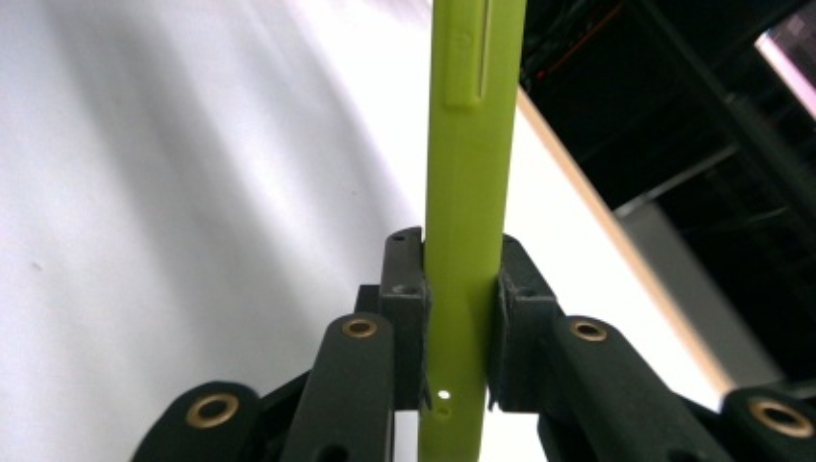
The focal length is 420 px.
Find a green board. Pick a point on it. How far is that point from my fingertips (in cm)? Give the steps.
Where the fingertips would meet: pixel (441, 263), depth ≈ 11.2 cm
Green board: pixel (478, 24), depth ≈ 6.9 cm
Ahead = object depth - fingertip depth = 6.9 - 11.2 = -4.3 cm
Right of the fingertips ≈ 0.3 cm
Down from the fingertips ≈ -4.3 cm
Distance = √(ahead² + right² + down²) = √((-4.3)² + 0.3² + (-4.3)²) = 6.1 cm
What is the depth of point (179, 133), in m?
0.168
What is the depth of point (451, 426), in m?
0.088
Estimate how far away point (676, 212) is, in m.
1.434
